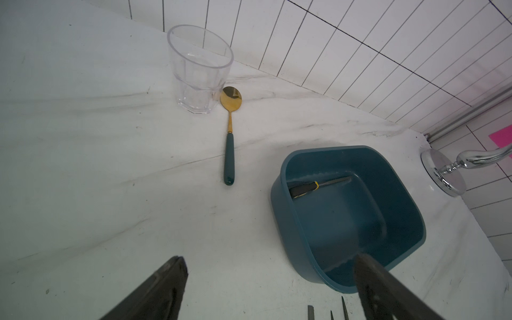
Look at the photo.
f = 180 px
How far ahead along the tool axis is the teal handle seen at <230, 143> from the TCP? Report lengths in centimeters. about 19.8cm
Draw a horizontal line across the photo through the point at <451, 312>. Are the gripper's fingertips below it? no
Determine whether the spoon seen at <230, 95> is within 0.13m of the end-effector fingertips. no
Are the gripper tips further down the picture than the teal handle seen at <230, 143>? yes
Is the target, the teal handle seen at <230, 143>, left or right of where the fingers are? left
